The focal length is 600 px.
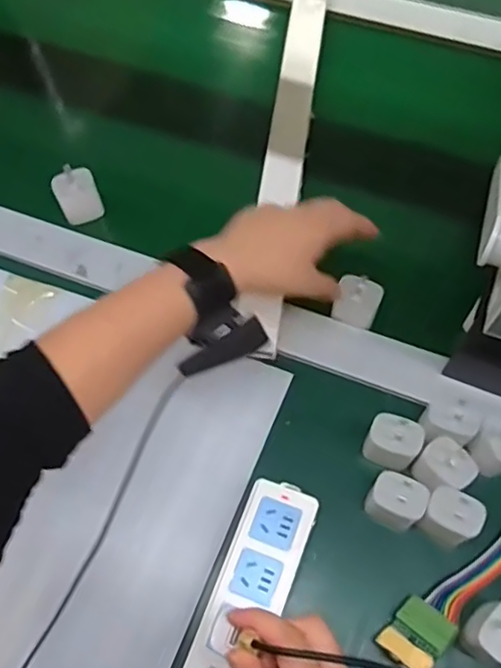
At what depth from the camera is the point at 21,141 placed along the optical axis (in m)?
1.145

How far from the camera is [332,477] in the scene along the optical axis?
497 mm

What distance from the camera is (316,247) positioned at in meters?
0.486

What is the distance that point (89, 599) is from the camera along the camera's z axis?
0.457 m

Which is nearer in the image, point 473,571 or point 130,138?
point 473,571

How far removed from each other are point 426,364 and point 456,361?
0.026 metres

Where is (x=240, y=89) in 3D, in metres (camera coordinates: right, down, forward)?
(-0.018, -0.423, 1.080)

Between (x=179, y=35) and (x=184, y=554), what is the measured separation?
0.843m

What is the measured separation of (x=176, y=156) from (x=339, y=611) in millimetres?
1062

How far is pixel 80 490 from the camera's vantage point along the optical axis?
0.489 metres

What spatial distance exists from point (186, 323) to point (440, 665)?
1.037 ft

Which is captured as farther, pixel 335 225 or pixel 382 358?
pixel 382 358

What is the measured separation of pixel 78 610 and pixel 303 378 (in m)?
0.265

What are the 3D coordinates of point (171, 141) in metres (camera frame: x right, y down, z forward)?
(-0.167, -0.401, 1.291)

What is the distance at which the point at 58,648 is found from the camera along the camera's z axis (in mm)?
441

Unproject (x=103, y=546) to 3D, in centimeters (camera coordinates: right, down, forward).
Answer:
(-11.9, 17.2, 47.3)

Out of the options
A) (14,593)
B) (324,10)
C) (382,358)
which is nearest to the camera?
(14,593)

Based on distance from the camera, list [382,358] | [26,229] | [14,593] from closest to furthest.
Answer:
[14,593] < [382,358] < [26,229]

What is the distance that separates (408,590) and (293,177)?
1.322 feet

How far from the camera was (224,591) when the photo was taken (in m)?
0.434

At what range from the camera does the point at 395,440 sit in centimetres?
45.9

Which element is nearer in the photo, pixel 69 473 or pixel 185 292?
pixel 185 292

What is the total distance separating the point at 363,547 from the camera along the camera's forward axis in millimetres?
479
